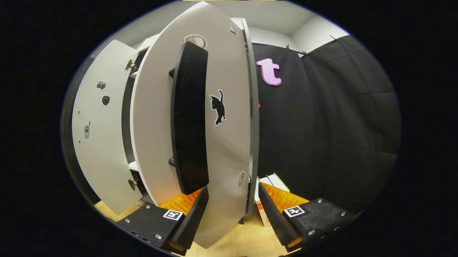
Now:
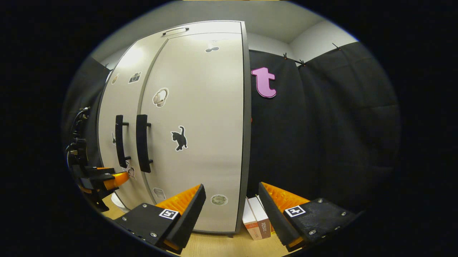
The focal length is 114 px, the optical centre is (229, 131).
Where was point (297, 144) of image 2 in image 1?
[305, 131]
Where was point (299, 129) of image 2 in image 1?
[306, 116]
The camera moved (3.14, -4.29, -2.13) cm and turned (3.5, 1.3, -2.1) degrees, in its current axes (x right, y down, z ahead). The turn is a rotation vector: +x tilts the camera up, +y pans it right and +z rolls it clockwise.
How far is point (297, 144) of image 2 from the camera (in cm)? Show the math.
In image 1: (305, 131)
Lens distortion: too large to triangulate
Estimated depth: about 73.1 cm
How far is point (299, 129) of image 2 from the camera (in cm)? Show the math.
In image 1: (306, 116)
Lens distortion: too large to triangulate
Estimated depth: about 73.6 cm
